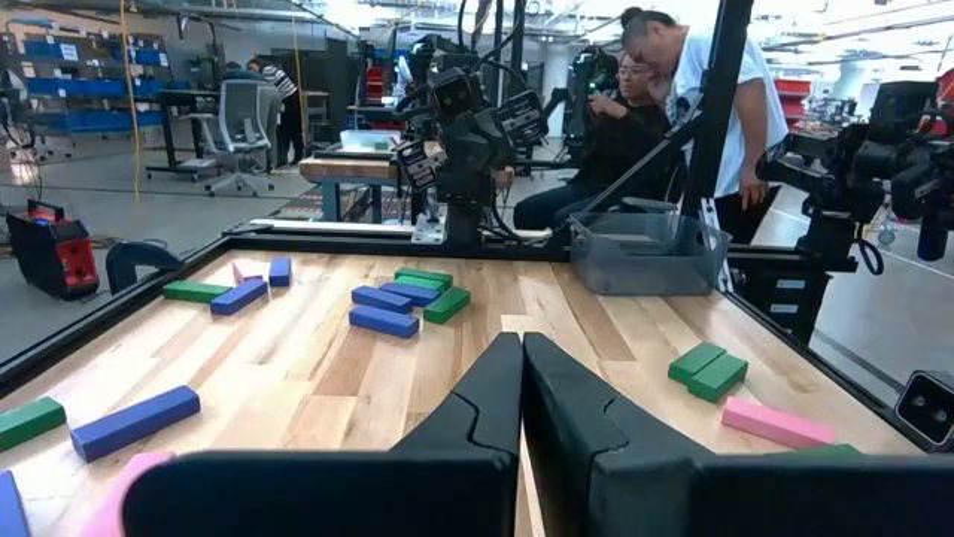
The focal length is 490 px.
Operator: Is rightward gripper motion going to take it toward the pink block at 753,418? (Y/N)
Robot: Y.
Operator: If the robot picked up the pink block at 753,418, would it need to carry it left or right to reach the purple block at 127,425?
Robot: Left.
